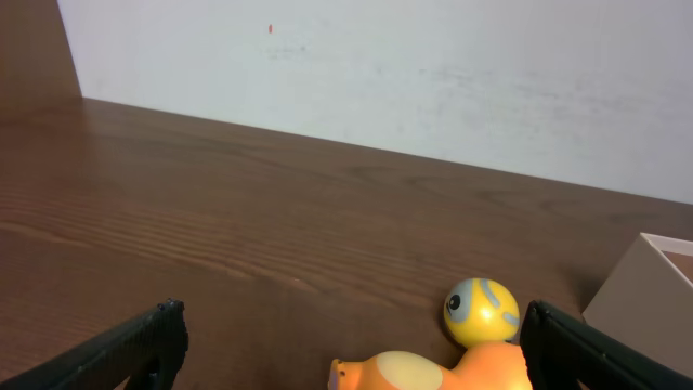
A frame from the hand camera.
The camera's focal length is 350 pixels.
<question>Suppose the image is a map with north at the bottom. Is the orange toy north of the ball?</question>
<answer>yes</answer>
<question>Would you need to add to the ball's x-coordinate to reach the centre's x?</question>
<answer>no</answer>
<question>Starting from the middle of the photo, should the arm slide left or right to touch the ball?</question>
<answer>right</answer>
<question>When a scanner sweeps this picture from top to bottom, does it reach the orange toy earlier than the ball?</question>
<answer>no</answer>
